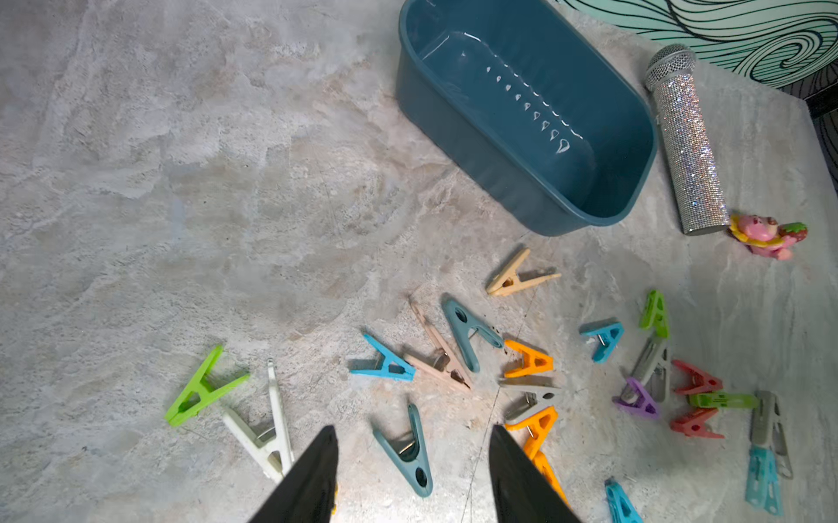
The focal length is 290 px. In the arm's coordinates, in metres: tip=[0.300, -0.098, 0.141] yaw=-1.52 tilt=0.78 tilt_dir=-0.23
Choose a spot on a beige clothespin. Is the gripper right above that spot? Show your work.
Beige clothespin: at (507, 284)
Going straight down, the gripper lands at: (366, 387)
Error right in the picture ≈ 0.122 m
Error up in the picture ≈ 0.079 m
Picture right, in the arm's axes = (cos(yaw), sin(yaw)) = (cos(-1.52), sin(-1.52)) = (0.051, -0.999)
Picture up, in the arm's axes = (-sin(yaw), cos(yaw)) = (0.999, 0.051)
Move = error right × picture right + error up × picture up = 0.122 × (0.051, -0.999) + 0.079 × (0.999, 0.051) = (0.085, -0.118) m
Goal = tip + move = (0.300, -0.098) + (0.085, -0.118) = (0.385, -0.216) m
Distance to move = √(0.085² + (-0.118)²) = 0.145 m
Lined up (within 0.02 m)? 0.145 ≥ 0.02, so no
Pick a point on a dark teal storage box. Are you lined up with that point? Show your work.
Dark teal storage box: at (510, 91)
Going straight down, the gripper lands at: (366, 387)
Error right in the picture ≈ 0.145 m
Error up in the picture ≈ 0.283 m
Picture right, in the arm's axes = (cos(yaw), sin(yaw)) = (cos(-1.52), sin(-1.52)) = (0.051, -0.999)
Picture up, in the arm's axes = (-sin(yaw), cos(yaw)) = (0.999, 0.051)
Move = error right × picture right + error up × picture up = 0.145 × (0.051, -0.999) + 0.283 × (0.999, 0.051) = (0.290, -0.130) m
Goal = tip + move = (0.300, -0.098) + (0.290, -0.130) = (0.590, -0.228) m
Distance to move = √(0.290² + (-0.130)²) = 0.318 m
Lined up (within 0.02 m)? 0.318 ≥ 0.02, so no
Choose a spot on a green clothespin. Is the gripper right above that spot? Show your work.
Green clothespin: at (184, 409)
Going straight down, the gripper lands at: (366, 387)
Error right in the picture ≈ -0.115 m
Error up in the picture ≈ -0.009 m
Picture right, in the arm's axes = (cos(yaw), sin(yaw)) = (cos(-1.52), sin(-1.52)) = (0.051, -0.999)
Picture up, in the arm's axes = (-sin(yaw), cos(yaw)) = (0.999, 0.051)
Move = error right × picture right + error up × picture up = -0.115 × (0.051, -0.999) + (-0.009) × (0.999, 0.051) = (-0.015, 0.114) m
Goal = tip + move = (0.300, -0.098) + (-0.015, 0.114) = (0.285, 0.016) m
Distance to move = √((-0.015)² + 0.114²) = 0.115 m
Lined up (within 0.02 m)? 0.115 ≥ 0.02, so no
